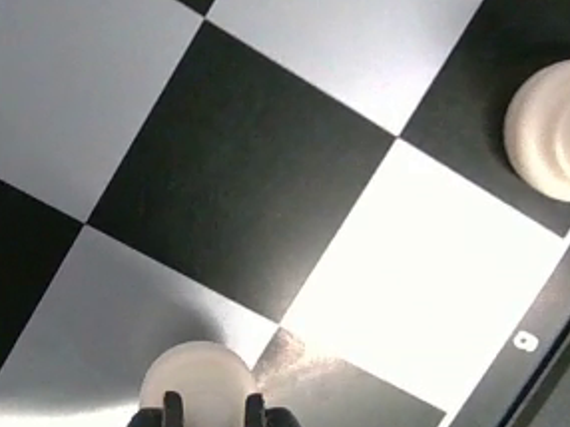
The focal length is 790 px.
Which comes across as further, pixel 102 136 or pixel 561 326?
pixel 561 326

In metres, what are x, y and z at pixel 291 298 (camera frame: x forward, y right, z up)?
(0.113, 0.001, -0.012)

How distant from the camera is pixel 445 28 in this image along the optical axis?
108 millimetres

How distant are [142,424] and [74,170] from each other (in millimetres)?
35

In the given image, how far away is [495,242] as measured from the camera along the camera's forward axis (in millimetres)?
118

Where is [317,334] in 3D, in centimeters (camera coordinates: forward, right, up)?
(11.6, 0.5, -1.7)

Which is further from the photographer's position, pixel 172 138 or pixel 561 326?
pixel 561 326

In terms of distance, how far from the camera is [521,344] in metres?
0.124

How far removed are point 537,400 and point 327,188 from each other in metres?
0.051

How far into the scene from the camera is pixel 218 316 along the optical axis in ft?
0.365

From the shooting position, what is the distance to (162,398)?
0.103 metres

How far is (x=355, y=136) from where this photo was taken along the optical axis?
10.9 cm

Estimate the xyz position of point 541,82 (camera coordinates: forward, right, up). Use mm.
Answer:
(108, 34, 18)

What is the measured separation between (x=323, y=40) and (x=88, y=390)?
0.058m

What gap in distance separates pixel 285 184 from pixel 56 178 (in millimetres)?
31

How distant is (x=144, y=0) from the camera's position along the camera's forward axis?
0.320 feet

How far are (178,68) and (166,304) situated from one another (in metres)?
0.033

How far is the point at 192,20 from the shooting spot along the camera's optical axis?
0.100 meters

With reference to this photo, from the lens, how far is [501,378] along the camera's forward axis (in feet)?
0.410

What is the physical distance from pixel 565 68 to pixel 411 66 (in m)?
0.020
